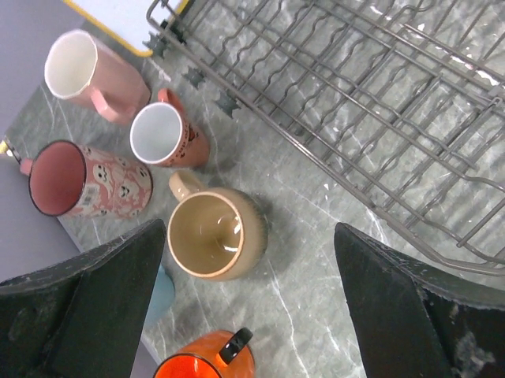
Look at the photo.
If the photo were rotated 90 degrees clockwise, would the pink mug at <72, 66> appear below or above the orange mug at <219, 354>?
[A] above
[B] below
A
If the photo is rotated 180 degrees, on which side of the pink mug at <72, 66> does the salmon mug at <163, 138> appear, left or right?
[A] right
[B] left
B
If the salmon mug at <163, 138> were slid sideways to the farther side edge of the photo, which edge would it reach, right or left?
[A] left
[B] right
B
